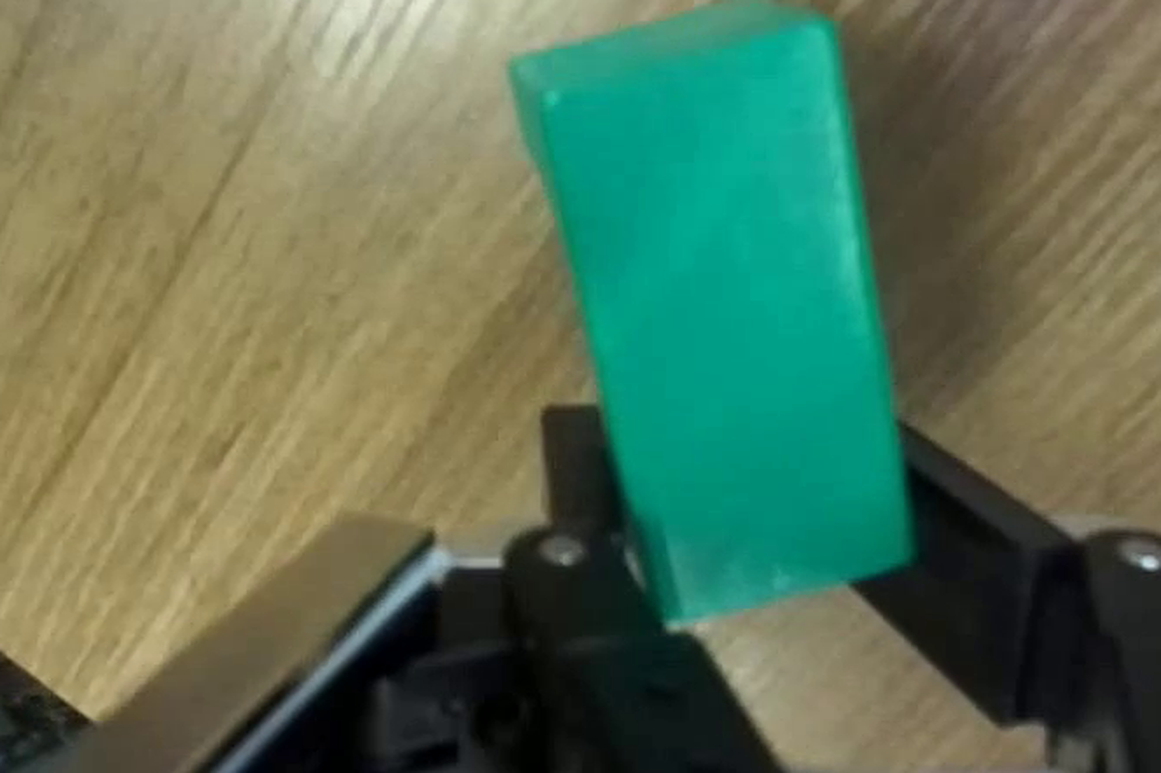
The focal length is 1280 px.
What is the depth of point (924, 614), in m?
0.14
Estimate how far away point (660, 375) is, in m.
0.13
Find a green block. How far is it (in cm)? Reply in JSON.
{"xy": [686, 118], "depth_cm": 12.7}
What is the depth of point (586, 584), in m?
0.12
